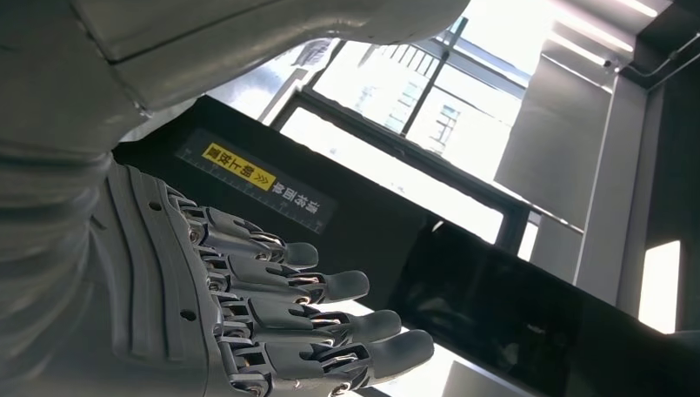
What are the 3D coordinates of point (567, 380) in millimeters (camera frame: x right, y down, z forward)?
(227, 191, 384)

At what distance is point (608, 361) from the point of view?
1.298 feet

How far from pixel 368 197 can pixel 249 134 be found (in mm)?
162

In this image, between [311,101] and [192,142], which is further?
[311,101]

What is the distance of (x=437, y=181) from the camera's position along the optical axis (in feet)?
8.996

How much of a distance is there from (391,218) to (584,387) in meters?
0.267

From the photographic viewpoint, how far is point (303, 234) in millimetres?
422

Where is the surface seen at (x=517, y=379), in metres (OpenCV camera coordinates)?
(0.175, 0.188, 0.384)

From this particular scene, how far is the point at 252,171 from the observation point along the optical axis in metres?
0.439

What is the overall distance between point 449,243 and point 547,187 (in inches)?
96.80

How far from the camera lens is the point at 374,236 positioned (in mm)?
430

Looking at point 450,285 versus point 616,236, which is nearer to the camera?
point 450,285

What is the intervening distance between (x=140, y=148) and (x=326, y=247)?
9.48 inches

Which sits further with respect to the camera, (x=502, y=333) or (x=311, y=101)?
(x=311, y=101)

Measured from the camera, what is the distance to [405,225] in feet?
1.434

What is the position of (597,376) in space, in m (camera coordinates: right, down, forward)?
(0.262, 0.188, 0.388)

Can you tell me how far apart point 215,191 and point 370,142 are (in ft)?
8.065

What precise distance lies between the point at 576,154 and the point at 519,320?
2721 mm

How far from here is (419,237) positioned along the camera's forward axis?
0.434 m

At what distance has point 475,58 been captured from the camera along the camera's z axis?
3.170 metres

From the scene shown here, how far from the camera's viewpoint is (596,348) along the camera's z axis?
0.400m
